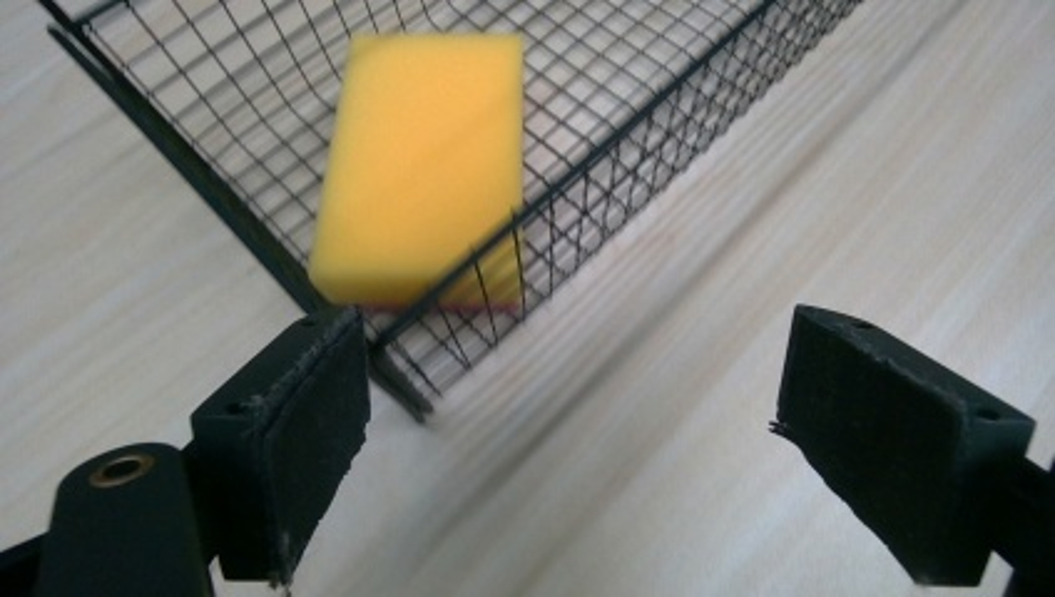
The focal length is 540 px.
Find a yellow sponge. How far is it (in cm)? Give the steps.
Pixel: (424, 187)
Opposite edges: (327, 170), (521, 170)
Apparent size = 521 - 327 = 194 px
Actual size ≈ 6.8 cm
Depth = focal length · actual size / apparent size = 540 · 6.8 / 194 = 18.9 cm
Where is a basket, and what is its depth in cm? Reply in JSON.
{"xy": [645, 70], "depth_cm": 24.2}
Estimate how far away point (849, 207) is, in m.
0.214
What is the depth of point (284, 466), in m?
0.067
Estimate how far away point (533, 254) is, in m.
0.210
